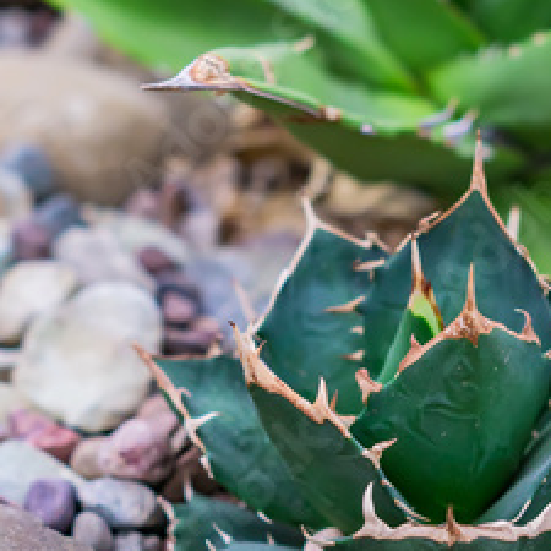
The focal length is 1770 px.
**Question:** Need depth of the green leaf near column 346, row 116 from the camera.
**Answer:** 604 millimetres

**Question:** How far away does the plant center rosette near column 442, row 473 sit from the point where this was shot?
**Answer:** 521 millimetres

